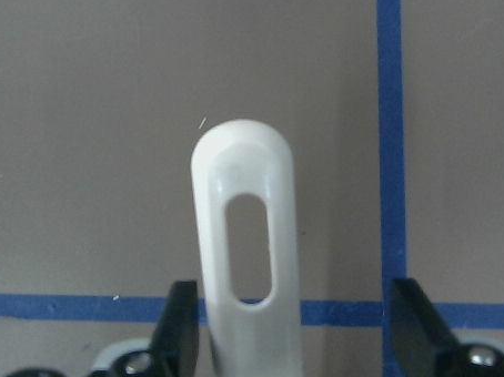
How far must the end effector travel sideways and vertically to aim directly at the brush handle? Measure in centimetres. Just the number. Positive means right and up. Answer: (-1.7, +0.5)
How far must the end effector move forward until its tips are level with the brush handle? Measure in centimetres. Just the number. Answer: 4.3
